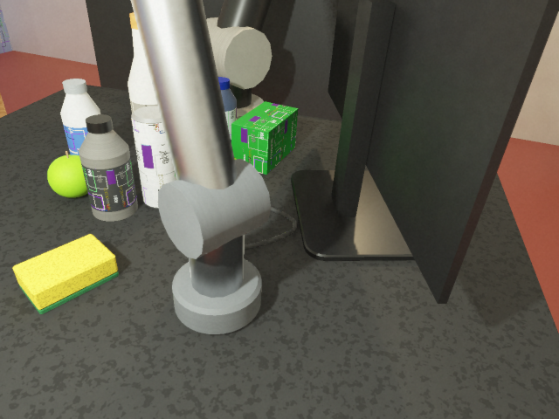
The range from the camera to the box seen at (265, 135) is 661 millimetres.
The range from the camera to point (451, 285) is 340 millimetres.
The range from the camera to the sponge seen at (65, 272) is 441 millimetres.
The range from the camera to the monitor seen at (419, 127) is 386 millimetres.
The range from the camera to the can seen at (152, 153) is 548 millimetres.
